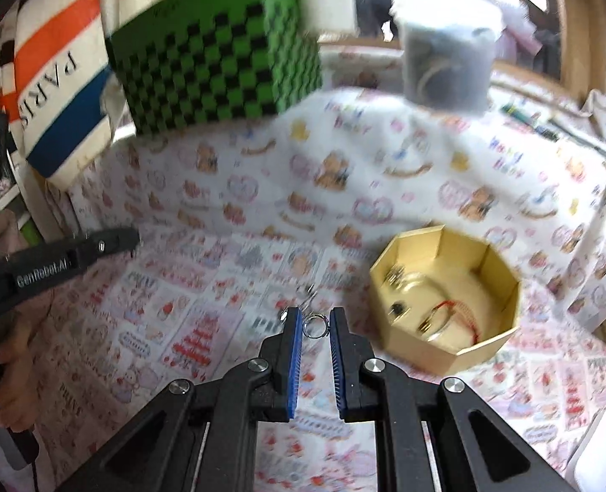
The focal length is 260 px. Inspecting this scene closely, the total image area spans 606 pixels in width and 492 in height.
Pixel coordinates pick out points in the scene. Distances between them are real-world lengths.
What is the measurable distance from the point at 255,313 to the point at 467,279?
0.199 m

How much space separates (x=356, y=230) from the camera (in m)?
0.248

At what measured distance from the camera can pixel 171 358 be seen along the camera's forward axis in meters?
0.183

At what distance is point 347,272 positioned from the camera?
0.790ft

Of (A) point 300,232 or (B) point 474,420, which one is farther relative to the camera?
(A) point 300,232

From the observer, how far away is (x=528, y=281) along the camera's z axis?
20.1cm

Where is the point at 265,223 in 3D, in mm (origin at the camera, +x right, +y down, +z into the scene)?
(-41, -25, 287)

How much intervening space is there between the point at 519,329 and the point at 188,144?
0.370 meters

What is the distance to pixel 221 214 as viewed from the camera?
0.965 feet

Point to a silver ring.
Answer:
[316, 327]

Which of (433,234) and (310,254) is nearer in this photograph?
(433,234)

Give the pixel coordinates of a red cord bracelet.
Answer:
[461,312]

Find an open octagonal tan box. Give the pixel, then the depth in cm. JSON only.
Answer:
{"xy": [444, 297], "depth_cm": 20.0}

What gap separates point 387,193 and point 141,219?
1.192 ft

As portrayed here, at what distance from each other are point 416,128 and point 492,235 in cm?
12.7

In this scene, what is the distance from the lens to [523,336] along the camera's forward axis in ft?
0.511

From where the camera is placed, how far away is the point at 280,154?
0.720 feet

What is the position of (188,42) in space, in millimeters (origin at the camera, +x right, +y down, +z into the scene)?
(-93, -159, 141)

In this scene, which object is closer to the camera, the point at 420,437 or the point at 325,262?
the point at 420,437

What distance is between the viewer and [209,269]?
0.260m
